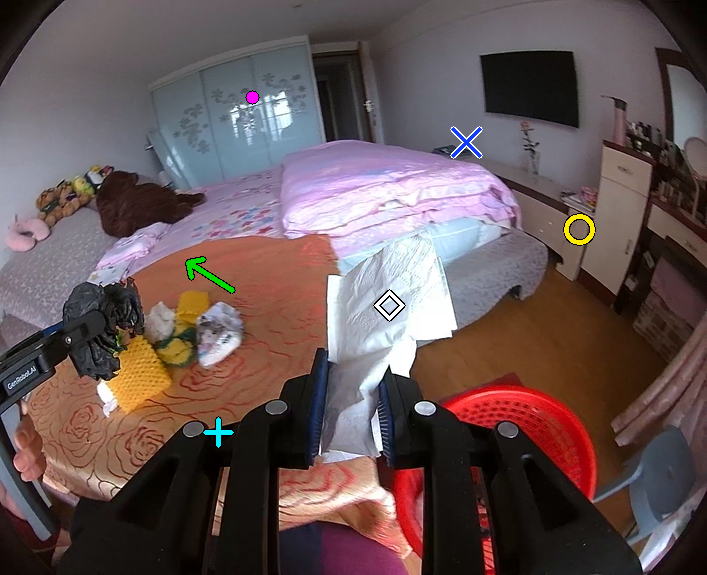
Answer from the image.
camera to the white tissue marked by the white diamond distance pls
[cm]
roughly 9.9 cm

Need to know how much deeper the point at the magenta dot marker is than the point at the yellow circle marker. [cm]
roughly 172.4 cm

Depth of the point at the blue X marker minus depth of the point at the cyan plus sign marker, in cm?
roughly 208.6 cm

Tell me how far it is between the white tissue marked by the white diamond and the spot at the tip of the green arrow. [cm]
roughly 55.3 cm

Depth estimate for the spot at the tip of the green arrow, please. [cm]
roughly 51.1 cm

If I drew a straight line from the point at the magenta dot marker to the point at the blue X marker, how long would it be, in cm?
roughly 269.3 cm

